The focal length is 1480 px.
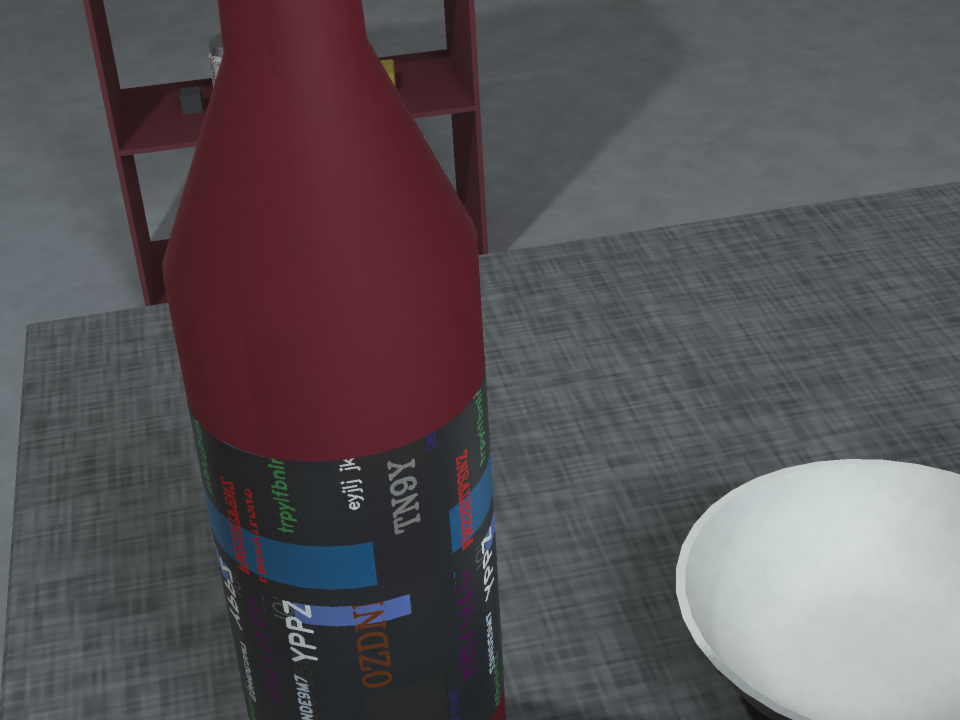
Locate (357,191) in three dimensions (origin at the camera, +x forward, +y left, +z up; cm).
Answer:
(32.4, 2.7, 3.7)

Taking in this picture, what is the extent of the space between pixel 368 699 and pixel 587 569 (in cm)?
16.1

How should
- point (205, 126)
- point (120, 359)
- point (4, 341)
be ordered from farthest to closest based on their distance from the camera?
point (4, 341) > point (120, 359) > point (205, 126)

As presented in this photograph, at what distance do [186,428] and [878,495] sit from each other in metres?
0.282

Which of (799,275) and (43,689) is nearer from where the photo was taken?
(43,689)

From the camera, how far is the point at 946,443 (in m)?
0.585

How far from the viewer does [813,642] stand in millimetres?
492

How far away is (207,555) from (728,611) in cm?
19.3

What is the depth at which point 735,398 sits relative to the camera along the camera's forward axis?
0.618m

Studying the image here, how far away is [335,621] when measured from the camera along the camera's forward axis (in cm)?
37.3

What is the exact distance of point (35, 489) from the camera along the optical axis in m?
0.590

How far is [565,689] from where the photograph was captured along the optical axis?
19.10 inches

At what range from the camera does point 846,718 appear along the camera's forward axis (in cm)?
46.3

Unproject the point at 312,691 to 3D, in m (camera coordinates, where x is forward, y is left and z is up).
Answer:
(0.389, 0.044, -0.087)

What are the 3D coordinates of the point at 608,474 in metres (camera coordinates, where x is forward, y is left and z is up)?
(0.579, -0.050, -0.045)

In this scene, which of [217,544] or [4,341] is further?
[4,341]

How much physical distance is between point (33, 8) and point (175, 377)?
9.523 ft

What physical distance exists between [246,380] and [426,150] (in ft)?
0.221

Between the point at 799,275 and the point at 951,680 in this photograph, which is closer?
the point at 951,680

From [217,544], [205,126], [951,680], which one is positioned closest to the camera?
[205,126]

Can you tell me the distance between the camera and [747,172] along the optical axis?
96.42 inches

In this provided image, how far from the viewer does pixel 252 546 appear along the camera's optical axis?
0.369m

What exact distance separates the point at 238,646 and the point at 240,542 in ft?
0.156
